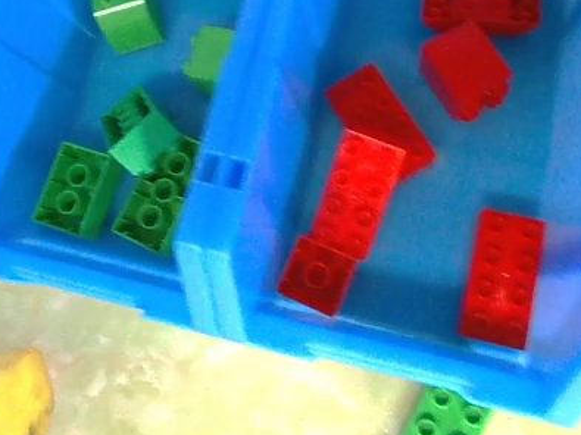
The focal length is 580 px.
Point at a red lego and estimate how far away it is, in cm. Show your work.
Location: (508, 244)
Endpoints: (491, 341), (513, 215)
Size in pixels = √((513 - 491)² + (341 - 215)²) = 128 px
True size ≈ 6.2 cm
Depth = focal length · true size / size in pixels = 580 · 6.2 / 128 = 28.1 cm
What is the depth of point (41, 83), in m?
0.319
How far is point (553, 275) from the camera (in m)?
0.259
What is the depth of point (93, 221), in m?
0.317
